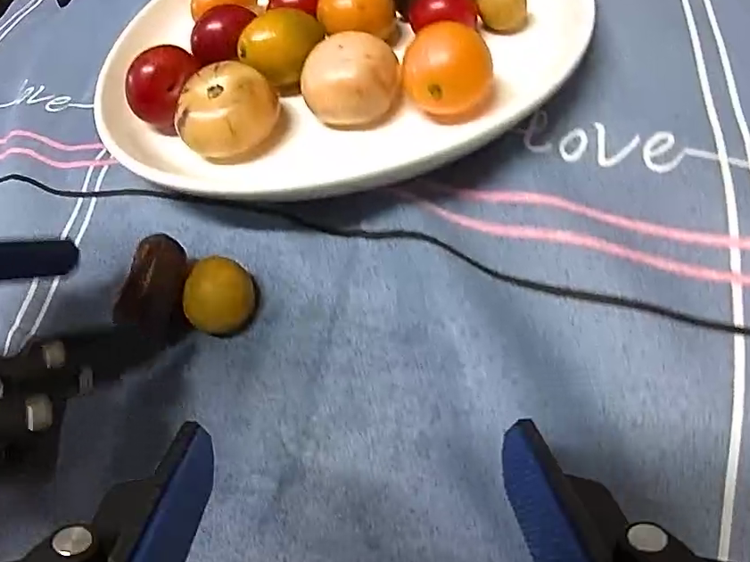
Depth reading at the small yellow fruit at pixel x=218, y=293 (centimeters)? A rough figure will do. Just the number.
19
Let me know the depth of the dark brown fruit at pixel x=153, y=279. I need it in centimeters. A rough figure will do. Just the number.
18
Set the gripper width for the small yellow fruit at pixel x=218, y=293: how wide is it (centimeters)? A rough figure will do. Just the number.
3
